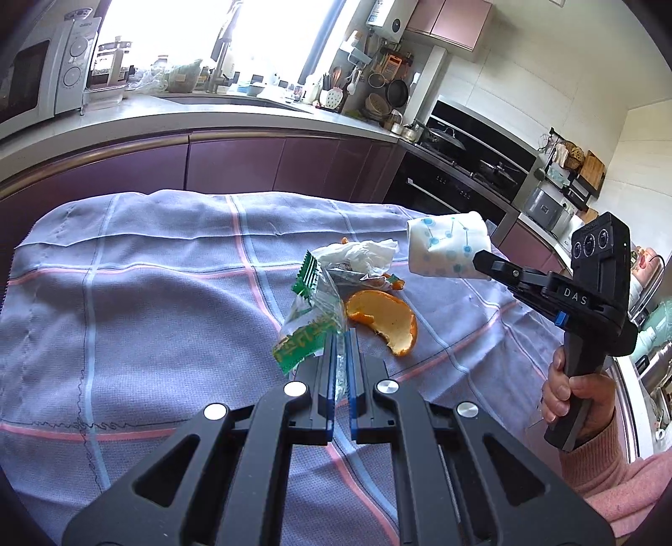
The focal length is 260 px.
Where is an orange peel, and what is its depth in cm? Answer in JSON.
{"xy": [388, 315], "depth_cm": 24.7}
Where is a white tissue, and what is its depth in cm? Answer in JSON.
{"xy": [444, 245], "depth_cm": 21.7}
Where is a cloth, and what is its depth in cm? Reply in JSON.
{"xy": [143, 310], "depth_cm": 16.3}
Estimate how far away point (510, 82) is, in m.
1.31
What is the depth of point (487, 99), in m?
1.48
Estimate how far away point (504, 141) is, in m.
1.49
